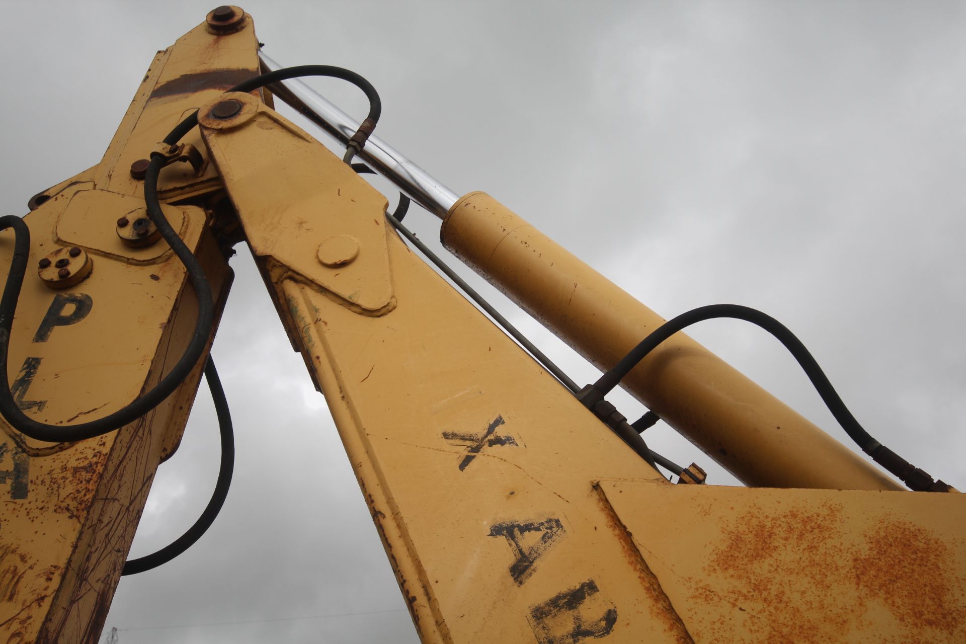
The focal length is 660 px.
**To grasp the chrome cylinder rod at (372, 147), what opening width is needed?
[1] 0.07 metres
[2] 0.03 metres**
1

**Work out how far the hydraulic hose at (217, 491) is from the camera's viewpoint.
[1] 1.74 metres
[2] 3.79 metres**
1

**Quick one: depth of the black rubber hose at (766, 325)?
[1] 0.62 metres
[2] 2.67 metres
[3] 1.28 metres**
3

**Check whether the black rubber hose at (766, 325) measures more than 0.013 metres from side to side.
[1] No
[2] Yes**
2

**Estimate depth: the chrome cylinder rod at (372, 147).
[1] 5.29 metres
[2] 3.17 metres
[3] 1.91 metres**
3

